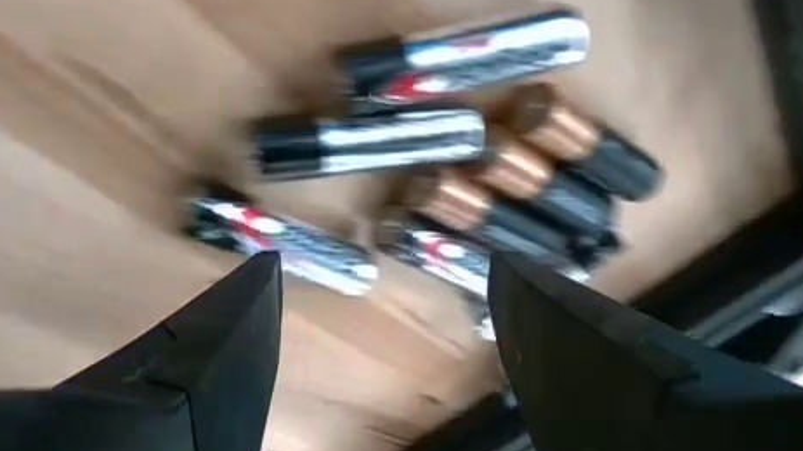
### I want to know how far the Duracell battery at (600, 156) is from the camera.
13.7 centimetres from the camera.

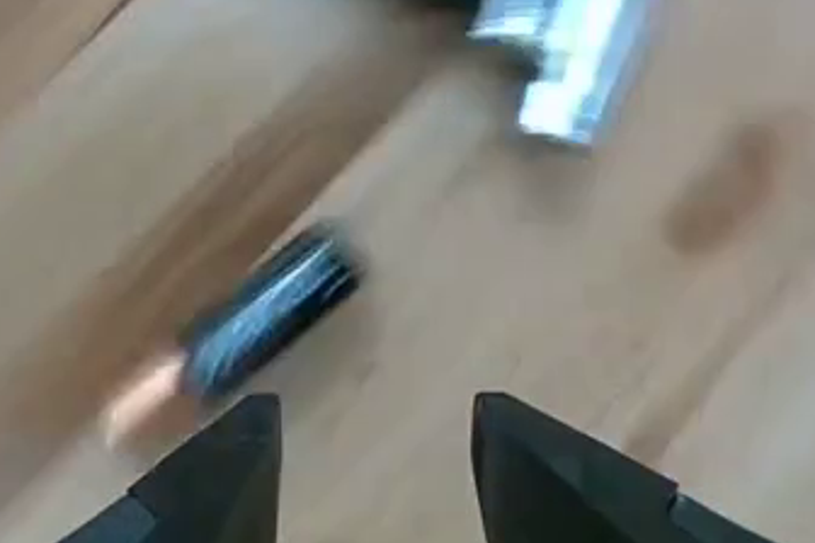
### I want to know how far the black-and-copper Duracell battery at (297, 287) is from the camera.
13.3 centimetres from the camera.

